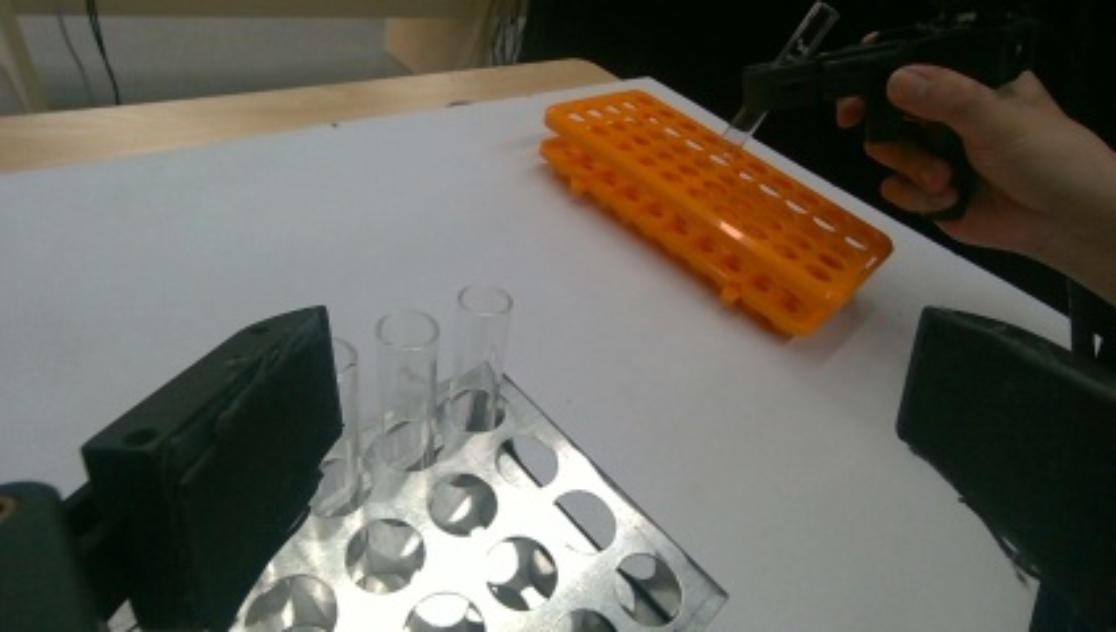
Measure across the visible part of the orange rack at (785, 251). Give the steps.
True size ≈ 23.8 cm
Edge pixels: (547, 111), (848, 294)
Size in pixels = sqrt((848 - 547)^2 + (294 - 111)^2) = 352 px
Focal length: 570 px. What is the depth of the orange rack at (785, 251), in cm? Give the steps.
Depth = focal length * true size / size in pixels = 570 * 23.8 / 352 = 38.5 cm
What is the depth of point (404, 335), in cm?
14.2
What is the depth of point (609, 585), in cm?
14.6
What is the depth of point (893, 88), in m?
0.296
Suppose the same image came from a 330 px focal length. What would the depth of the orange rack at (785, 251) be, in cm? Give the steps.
Depth = focal length * true size / size in pixels = 330 * 23.8 / 352 = 22.3 cm
